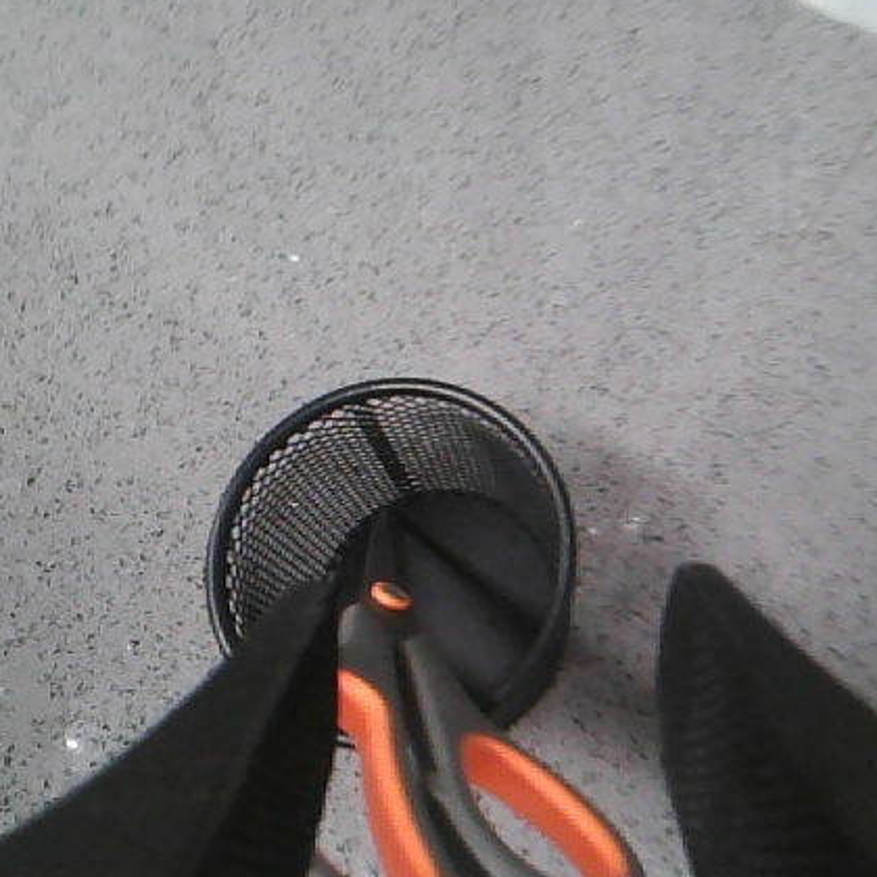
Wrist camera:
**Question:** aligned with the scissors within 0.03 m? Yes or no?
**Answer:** No.

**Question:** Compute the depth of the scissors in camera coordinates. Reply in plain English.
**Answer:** I'd estimate 0.186 m.

